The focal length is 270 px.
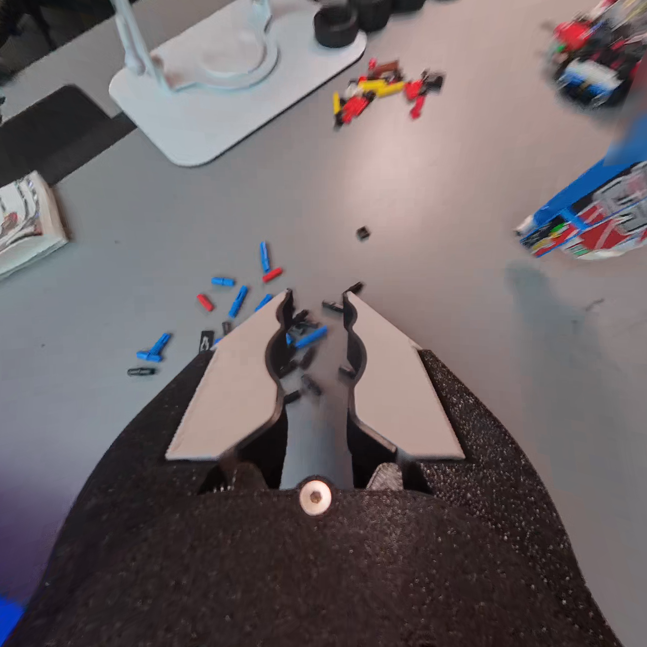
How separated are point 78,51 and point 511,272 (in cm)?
49.8

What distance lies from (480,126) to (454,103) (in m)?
0.034

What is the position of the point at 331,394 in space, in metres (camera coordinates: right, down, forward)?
(0.005, 0.045, 0.173)

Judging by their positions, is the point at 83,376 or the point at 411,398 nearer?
the point at 411,398

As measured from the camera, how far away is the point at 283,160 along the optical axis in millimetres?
234

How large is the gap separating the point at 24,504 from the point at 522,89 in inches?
18.87

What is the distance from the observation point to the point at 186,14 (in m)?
0.308

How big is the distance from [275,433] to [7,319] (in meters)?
0.265

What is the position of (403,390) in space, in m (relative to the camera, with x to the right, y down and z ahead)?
(0.023, 0.020, 0.080)

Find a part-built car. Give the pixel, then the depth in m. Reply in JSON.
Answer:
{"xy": [595, 70], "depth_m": 0.211}

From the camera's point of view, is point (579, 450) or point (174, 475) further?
point (579, 450)

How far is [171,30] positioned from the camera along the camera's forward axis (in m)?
0.301

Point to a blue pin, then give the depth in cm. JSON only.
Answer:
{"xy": [310, 338], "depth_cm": 18.0}

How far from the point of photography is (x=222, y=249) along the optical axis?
8.32 inches

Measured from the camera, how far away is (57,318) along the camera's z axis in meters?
0.202

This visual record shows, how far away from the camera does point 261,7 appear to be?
0.282 meters

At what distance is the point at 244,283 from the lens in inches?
7.93

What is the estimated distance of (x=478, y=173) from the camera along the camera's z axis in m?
0.215

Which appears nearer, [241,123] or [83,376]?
[83,376]
